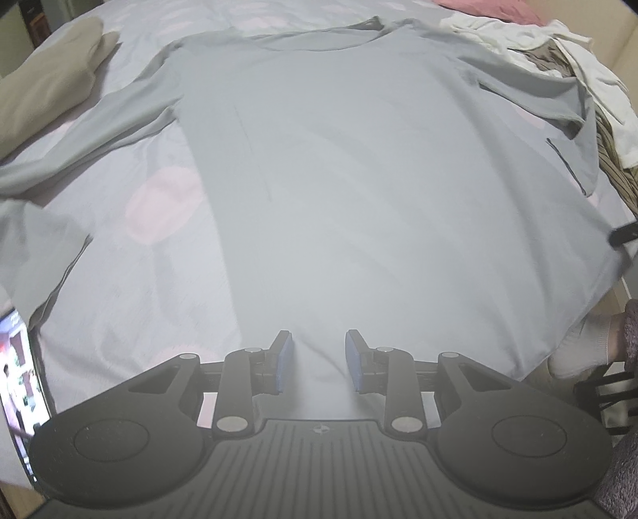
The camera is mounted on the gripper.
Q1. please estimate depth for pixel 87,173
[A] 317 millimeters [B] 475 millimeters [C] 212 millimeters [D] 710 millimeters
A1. C

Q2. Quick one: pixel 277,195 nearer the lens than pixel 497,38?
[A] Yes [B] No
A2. A

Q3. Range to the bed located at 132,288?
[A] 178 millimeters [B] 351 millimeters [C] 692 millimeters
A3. A

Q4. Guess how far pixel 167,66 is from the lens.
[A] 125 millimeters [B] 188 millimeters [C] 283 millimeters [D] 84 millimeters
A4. C

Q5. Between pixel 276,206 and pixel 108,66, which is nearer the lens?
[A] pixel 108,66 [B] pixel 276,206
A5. B

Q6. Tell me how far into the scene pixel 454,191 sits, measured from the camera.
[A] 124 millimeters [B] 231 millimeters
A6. B

